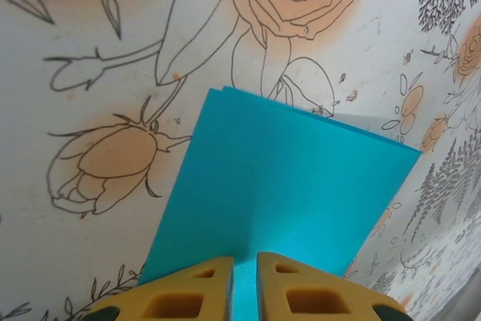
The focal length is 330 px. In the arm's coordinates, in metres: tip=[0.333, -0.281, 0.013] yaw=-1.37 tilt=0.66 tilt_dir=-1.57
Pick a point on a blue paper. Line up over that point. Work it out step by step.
Blue paper: at (289, 181)
Going straight down, the gripper lands at: (240, 265)
Gap right in the picture: about 0.016 m
Gap up in the picture: about 0.022 m
Picture right, in the arm's axes = (cos(yaw), sin(yaw)) = (cos(-1.37), sin(-1.37)) = (0.199, -0.980)
Picture up, in the arm's axes = (-sin(yaw), cos(yaw)) = (0.980, 0.199)
Move = gap right * picture right + gap up * picture up = 0.016 * (0.199, -0.980) + 0.022 * (0.980, 0.199) = (0.025, -0.011) m
Target = tip + move = (0.333, -0.281) + (0.025, -0.011) = (0.358, -0.292) m
Distance to move = sqrt(0.025^2 + (-0.011)^2) = 0.027 m
Lined up before moving (within 0.02 m)? 0.027 >= 0.02, so no
